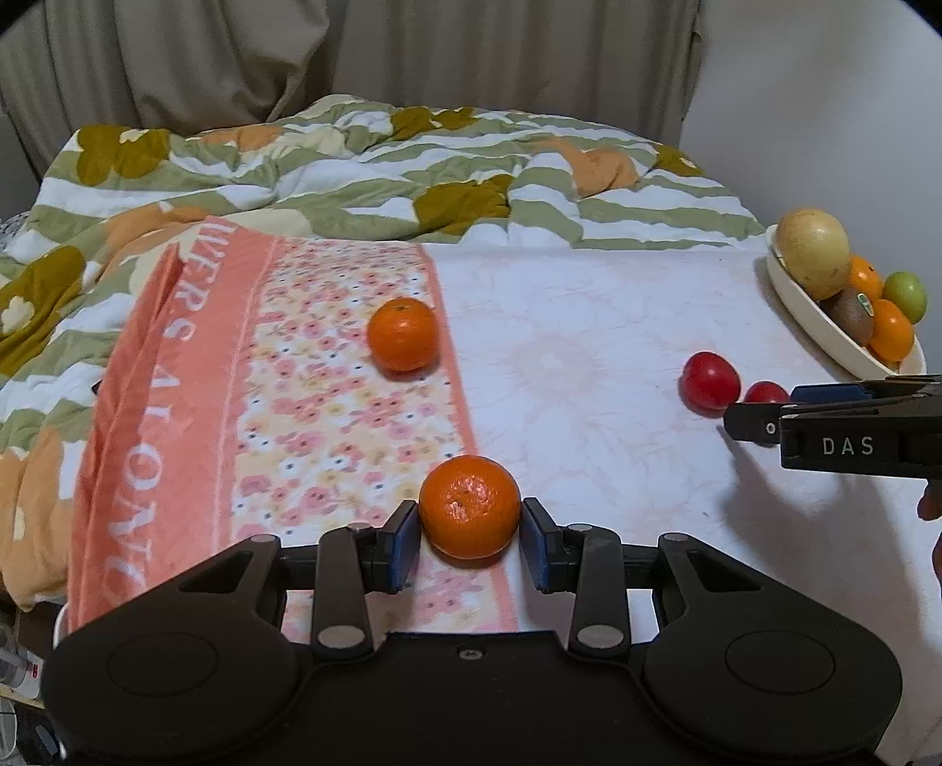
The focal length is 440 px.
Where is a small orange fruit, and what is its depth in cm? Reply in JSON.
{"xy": [469, 498], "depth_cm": 14.0}
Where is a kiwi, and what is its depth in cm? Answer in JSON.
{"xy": [842, 309], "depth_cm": 24.3}
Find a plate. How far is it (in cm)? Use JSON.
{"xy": [816, 323], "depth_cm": 24.2}
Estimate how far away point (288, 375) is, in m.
0.21
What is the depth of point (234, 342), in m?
0.22
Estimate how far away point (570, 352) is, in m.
0.23
